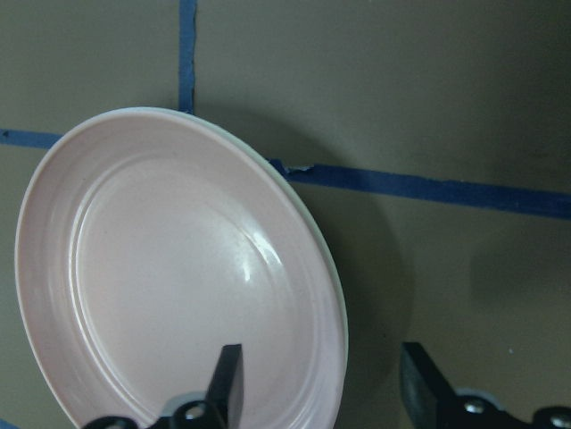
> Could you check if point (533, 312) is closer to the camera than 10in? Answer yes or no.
Yes.
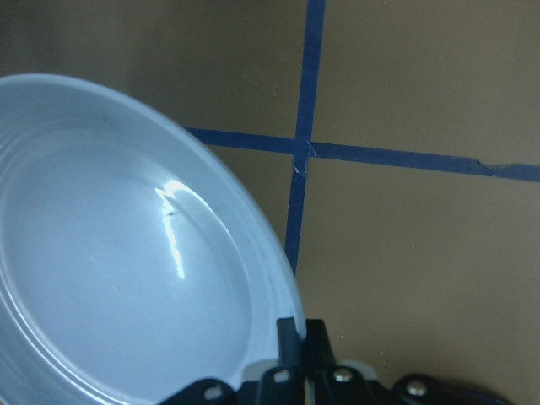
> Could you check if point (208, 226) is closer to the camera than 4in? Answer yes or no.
No.
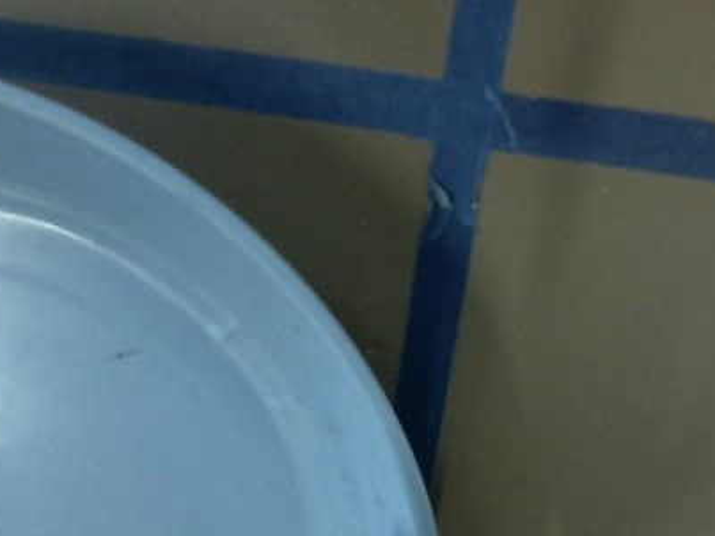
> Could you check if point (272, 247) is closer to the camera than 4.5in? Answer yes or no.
No.
